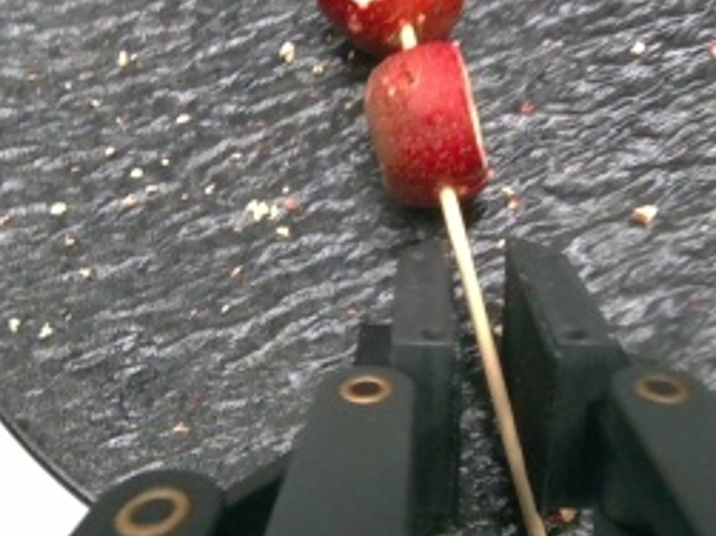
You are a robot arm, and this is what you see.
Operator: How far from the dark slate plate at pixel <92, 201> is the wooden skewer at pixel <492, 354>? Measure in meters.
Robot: Around 0.08 m.
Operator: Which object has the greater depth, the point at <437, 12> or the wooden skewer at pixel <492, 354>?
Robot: The point at <437, 12>.
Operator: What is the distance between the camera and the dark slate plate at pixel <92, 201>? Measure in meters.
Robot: Around 0.12 m.
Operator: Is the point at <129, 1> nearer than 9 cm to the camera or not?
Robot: No.
